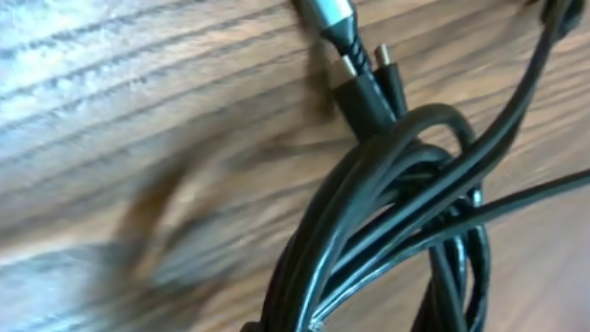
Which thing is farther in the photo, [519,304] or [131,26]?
[519,304]

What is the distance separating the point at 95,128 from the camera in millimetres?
101

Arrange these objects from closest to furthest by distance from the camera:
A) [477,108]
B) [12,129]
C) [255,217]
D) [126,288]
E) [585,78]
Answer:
[12,129] → [126,288] → [255,217] → [477,108] → [585,78]

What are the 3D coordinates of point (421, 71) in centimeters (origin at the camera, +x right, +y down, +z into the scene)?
(4.6, -3.4, 17.1)

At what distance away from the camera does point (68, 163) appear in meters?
0.10

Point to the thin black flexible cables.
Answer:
[400,199]

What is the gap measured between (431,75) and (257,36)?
0.266ft

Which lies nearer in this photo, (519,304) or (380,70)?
(380,70)

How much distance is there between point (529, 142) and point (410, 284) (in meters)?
0.11

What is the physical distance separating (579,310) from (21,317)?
42.5 centimetres

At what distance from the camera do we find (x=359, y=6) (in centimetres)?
14.4

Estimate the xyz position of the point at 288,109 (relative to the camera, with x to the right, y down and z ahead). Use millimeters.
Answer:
(-2, -16, 135)

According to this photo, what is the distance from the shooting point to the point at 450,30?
0.580 feet

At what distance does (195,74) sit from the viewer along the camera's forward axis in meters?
0.11

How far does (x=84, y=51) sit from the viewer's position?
0.316 feet

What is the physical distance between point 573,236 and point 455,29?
0.23 m

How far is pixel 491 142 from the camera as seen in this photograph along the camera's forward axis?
4.96 inches

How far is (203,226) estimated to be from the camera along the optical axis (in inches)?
4.91
